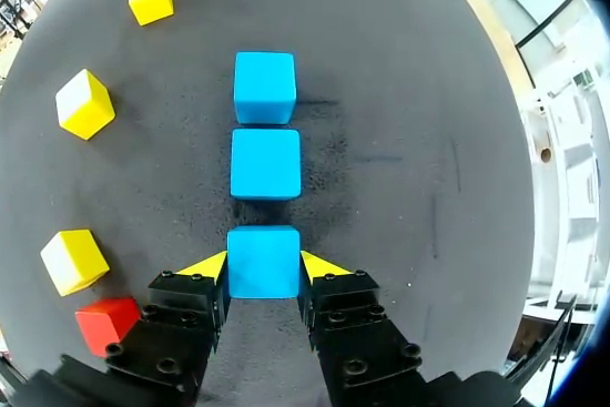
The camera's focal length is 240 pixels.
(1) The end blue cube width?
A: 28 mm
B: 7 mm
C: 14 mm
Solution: A
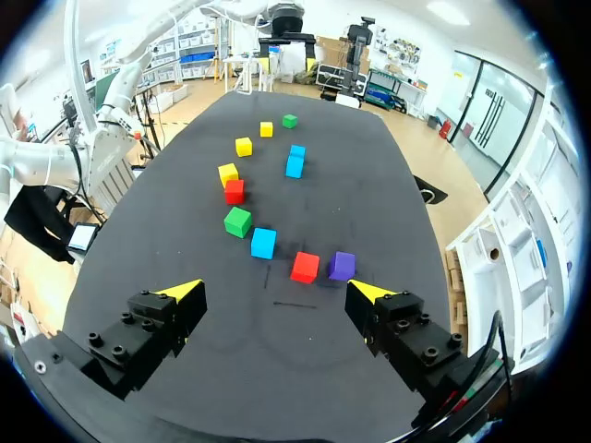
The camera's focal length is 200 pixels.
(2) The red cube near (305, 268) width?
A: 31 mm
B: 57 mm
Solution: A
